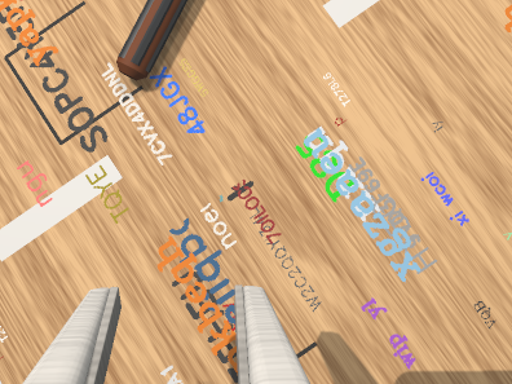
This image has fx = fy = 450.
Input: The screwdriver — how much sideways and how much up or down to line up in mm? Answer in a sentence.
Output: The offset is 10 millimeters to the left and 51 millimeters up.
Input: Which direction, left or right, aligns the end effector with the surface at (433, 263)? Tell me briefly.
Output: Hmm, right.
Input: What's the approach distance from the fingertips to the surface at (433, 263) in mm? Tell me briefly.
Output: 52 millimeters.
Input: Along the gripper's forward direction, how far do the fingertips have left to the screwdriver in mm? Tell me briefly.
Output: Estimated 104 millimeters.
